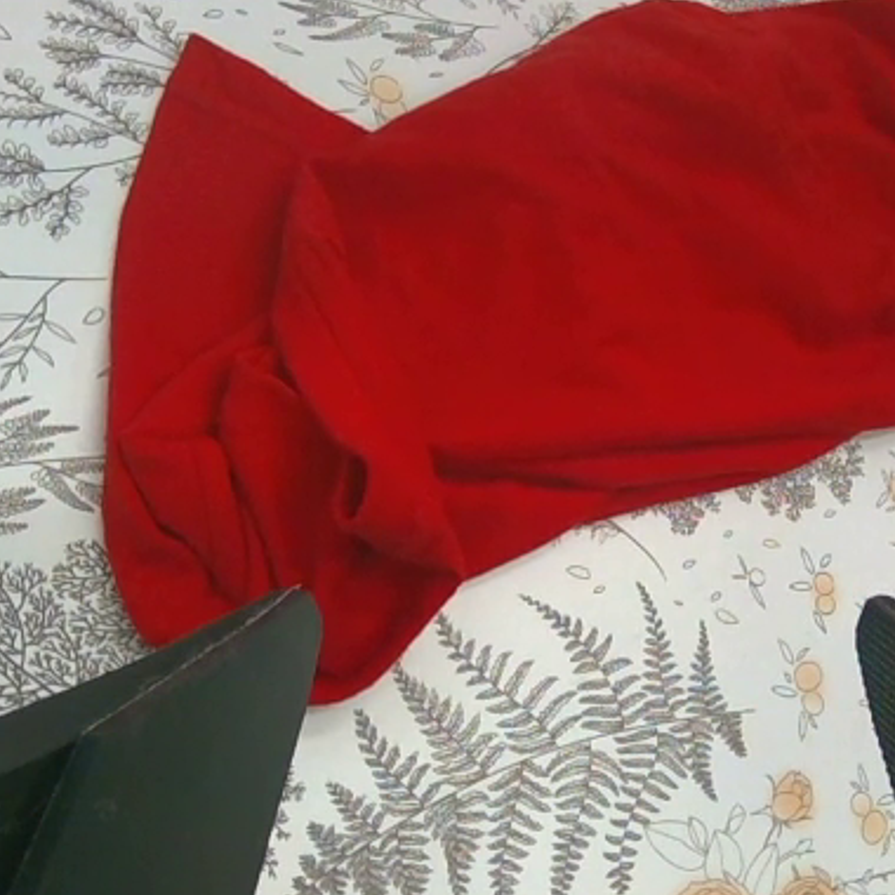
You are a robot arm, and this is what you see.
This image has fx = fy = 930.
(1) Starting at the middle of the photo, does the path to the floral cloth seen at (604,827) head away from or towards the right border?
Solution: Towards
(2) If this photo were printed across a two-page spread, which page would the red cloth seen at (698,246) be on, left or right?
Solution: Right
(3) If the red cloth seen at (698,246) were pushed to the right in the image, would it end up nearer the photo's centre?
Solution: No
